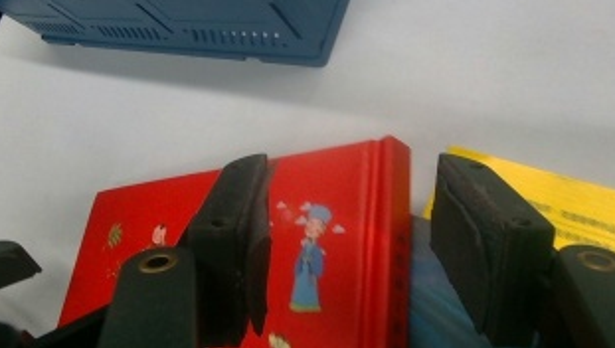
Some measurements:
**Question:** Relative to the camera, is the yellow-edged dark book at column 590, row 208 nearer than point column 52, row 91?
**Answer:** Yes.

